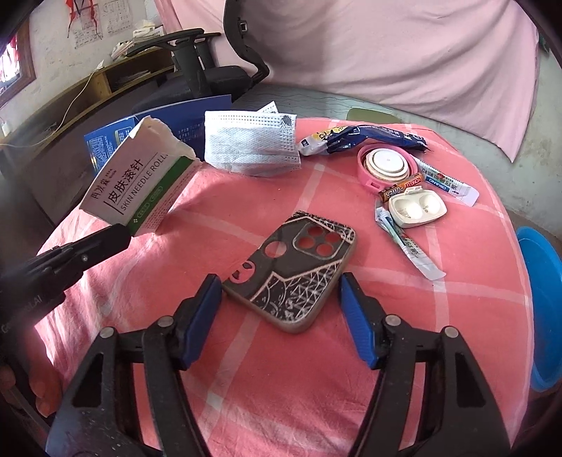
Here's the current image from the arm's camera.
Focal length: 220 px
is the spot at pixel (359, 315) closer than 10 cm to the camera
yes
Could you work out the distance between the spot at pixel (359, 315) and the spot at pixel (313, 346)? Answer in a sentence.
distance from the spot at pixel (359, 315) to the spot at pixel (313, 346) is roughly 2.6 cm
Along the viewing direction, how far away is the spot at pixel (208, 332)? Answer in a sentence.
The photo places the spot at pixel (208, 332) at a depth of 8.6 cm.
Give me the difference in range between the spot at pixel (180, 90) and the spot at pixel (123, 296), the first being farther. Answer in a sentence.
The additional distance from the camera to the spot at pixel (180, 90), beyond the spot at pixel (123, 296), is 41.2 cm.
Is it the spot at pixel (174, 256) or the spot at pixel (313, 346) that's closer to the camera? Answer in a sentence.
In the comparison between the spot at pixel (174, 256) and the spot at pixel (313, 346), the closer to the camera is the spot at pixel (313, 346).
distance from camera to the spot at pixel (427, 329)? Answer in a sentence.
In this image, the depth of the spot at pixel (427, 329) is roughly 7.9 cm.
